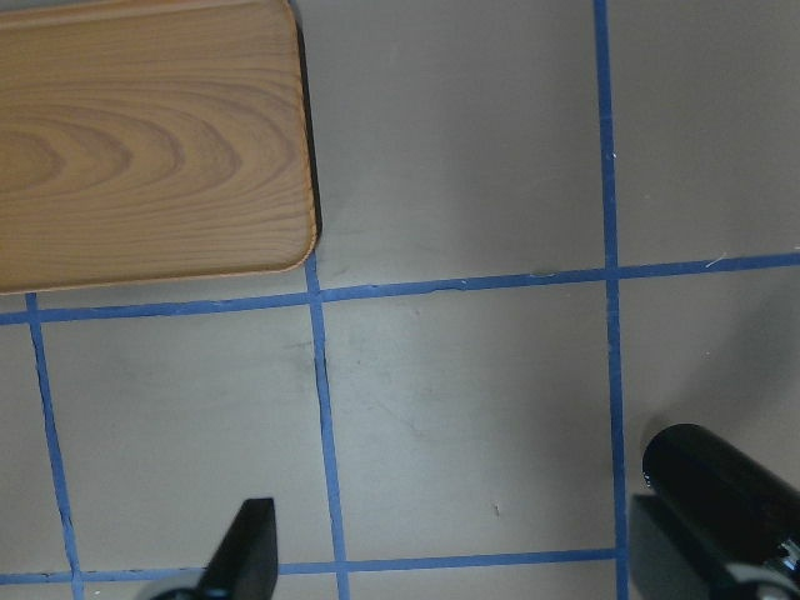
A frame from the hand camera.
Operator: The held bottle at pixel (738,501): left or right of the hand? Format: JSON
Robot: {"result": "right"}
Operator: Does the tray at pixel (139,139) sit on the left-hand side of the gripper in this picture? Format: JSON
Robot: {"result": true}
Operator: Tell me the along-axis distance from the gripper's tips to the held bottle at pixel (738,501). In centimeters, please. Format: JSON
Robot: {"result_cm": 16.9}
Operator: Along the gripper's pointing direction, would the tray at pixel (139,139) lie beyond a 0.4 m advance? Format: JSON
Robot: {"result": false}
